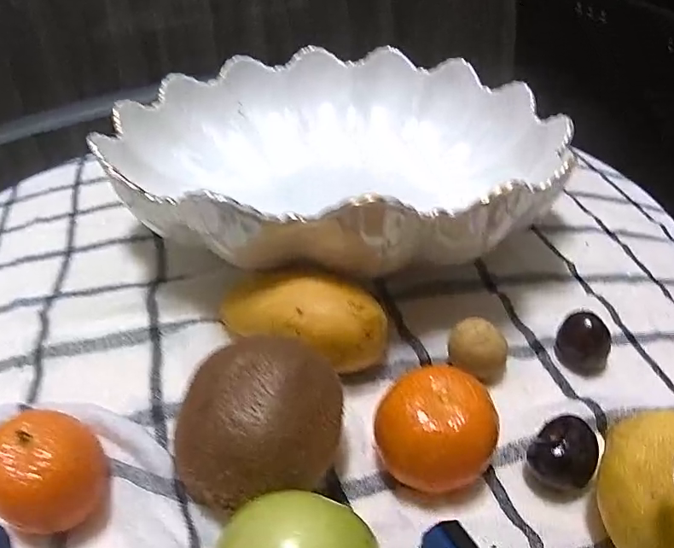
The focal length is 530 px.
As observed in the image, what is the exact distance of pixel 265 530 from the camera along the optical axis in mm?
120

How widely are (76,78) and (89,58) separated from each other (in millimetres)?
43

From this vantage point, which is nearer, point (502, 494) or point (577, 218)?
point (502, 494)

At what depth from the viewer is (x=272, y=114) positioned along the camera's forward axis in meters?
0.418

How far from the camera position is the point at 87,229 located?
33.4 centimetres

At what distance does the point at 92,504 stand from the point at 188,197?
12.5 cm

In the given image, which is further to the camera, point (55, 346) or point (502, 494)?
point (55, 346)

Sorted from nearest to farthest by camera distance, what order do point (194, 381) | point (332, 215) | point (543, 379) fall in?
1. point (194, 381)
2. point (332, 215)
3. point (543, 379)

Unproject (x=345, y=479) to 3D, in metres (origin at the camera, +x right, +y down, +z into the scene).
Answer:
(0.005, 0.075, 0.184)

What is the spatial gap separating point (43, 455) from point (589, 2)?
32.87 inches

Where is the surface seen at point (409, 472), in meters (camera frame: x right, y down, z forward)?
(0.026, 0.065, 0.168)

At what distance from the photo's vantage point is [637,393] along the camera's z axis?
22.1cm

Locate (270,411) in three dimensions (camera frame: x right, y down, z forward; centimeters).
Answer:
(-2.0, 4.2, 15.6)

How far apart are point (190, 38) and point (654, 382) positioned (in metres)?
0.799

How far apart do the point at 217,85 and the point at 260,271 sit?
0.743ft

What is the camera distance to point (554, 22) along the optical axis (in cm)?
73.7

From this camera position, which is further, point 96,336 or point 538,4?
point 538,4

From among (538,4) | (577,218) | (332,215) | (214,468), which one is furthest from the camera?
(538,4)

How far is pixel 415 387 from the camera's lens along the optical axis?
0.587ft

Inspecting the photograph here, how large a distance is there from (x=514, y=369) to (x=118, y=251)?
9.44 inches

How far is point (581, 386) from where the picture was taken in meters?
0.225

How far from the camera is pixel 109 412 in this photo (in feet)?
0.607

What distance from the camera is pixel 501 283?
28.4cm
